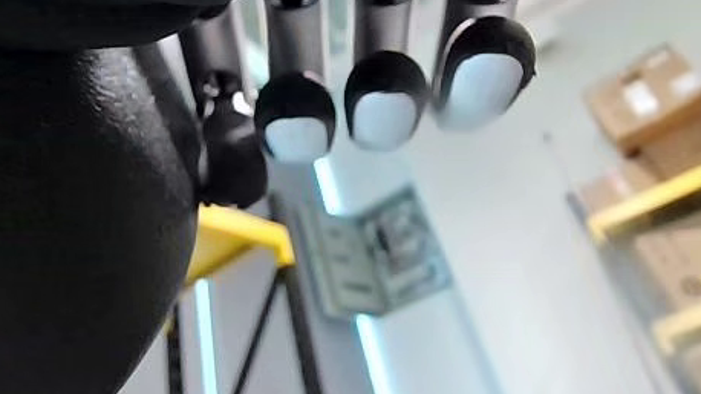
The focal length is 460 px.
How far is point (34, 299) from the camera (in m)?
0.08
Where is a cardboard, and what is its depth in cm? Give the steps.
Pixel: (657, 95)
Opposite edges: (629, 66), (667, 131)
Size in the image = √((667 − 629)² + (131 − 66)²) = 75 px
Physical size ≈ 20.4 cm
Depth = focal length × physical size / size in the image = 460 × 20.4 / 75 = 125.1 cm
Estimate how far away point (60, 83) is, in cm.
7.6
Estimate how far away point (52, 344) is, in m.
0.08
